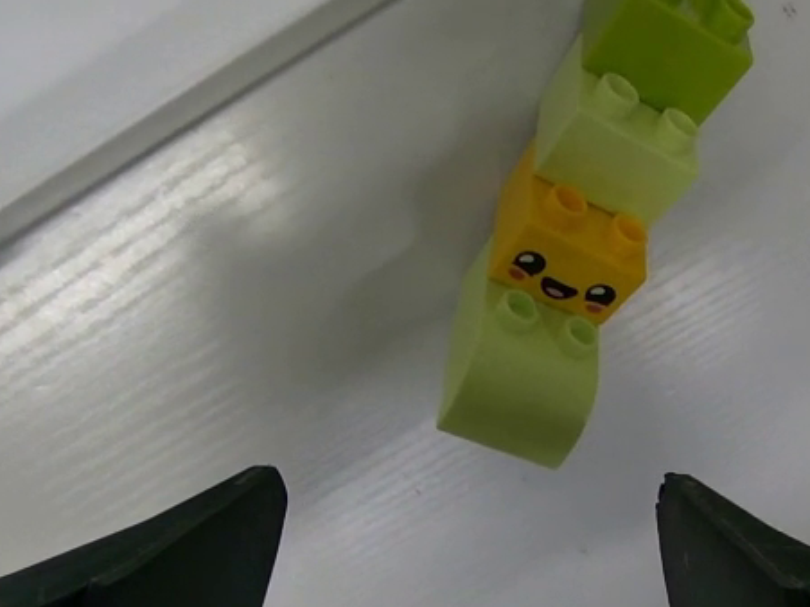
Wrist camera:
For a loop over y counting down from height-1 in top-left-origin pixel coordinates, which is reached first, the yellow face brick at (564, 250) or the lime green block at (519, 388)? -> the lime green block
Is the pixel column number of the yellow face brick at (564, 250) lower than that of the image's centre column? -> no
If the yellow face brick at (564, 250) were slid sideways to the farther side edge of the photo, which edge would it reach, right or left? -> left
